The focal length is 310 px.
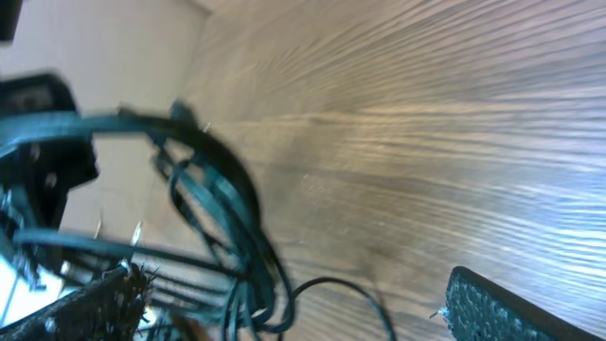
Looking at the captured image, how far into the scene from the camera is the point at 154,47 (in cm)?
91.5

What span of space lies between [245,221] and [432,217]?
0.571ft

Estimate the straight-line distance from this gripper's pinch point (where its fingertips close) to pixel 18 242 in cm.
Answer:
12.3

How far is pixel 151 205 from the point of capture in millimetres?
874

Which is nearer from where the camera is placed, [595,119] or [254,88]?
[595,119]

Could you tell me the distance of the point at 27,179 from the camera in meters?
0.137

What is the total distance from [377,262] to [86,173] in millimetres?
235

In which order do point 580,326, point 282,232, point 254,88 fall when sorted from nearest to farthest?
point 580,326, point 282,232, point 254,88

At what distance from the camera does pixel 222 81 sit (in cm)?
71.4

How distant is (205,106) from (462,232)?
65.9 centimetres

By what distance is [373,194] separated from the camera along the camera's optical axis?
0.298 meters

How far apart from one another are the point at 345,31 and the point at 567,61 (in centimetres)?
25.8

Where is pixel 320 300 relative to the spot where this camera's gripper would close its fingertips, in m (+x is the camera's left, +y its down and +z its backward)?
(-0.021, 0.099, -0.217)

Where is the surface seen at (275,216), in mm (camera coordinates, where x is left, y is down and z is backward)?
(33, 63, -409)

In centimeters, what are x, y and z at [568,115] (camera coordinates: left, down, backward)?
(-17.4, -3.5, -19.7)

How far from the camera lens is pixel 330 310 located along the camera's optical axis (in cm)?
29.8

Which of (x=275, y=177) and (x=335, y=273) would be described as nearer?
(x=335, y=273)

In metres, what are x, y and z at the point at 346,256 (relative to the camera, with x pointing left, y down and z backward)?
(-0.045, 0.086, -0.303)

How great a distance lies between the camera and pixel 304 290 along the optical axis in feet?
1.095

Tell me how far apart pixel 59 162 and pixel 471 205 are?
27.7 cm

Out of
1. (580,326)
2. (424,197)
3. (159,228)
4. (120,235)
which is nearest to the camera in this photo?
(580,326)

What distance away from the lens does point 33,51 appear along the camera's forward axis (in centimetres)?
74.2

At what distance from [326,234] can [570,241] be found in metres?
0.203

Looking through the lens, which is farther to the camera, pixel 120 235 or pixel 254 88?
pixel 120 235

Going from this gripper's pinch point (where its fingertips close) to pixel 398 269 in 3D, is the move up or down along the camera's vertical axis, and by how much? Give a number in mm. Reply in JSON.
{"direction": "down", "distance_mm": 50}

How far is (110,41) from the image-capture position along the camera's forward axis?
0.840 m

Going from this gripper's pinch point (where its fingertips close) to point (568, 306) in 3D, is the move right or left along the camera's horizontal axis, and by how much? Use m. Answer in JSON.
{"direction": "right", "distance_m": 0.153}
